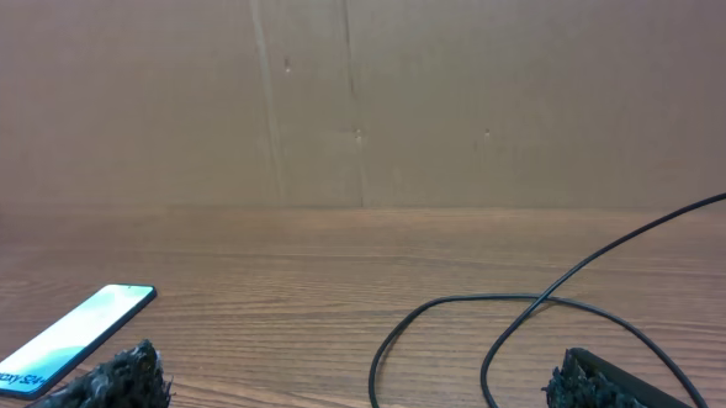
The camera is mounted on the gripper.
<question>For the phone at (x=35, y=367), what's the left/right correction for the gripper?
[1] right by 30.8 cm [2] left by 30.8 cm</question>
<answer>2</answer>
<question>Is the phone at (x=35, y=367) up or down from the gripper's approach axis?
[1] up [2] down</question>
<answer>2</answer>
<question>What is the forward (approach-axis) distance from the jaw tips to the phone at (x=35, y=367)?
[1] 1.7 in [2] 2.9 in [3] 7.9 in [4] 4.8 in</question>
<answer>3</answer>
